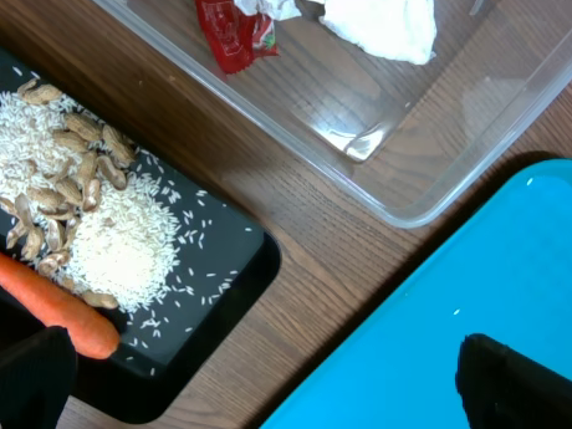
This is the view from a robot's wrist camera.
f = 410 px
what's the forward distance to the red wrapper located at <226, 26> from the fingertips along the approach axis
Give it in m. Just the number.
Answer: 0.182
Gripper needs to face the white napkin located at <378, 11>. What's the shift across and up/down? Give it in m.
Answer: 0.069 right / 0.071 up
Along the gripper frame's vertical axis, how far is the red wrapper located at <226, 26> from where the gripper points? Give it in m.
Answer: 0.063 up
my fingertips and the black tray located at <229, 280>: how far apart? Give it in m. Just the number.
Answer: 0.221
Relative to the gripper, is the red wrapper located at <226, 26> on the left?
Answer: yes
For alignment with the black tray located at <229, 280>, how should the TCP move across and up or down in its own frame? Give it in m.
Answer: 0.029 left / 0.118 down
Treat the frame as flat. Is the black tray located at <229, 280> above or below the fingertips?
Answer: above
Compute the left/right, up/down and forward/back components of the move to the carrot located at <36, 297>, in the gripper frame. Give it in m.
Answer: 0.167 left / 0.116 down / 0.161 forward
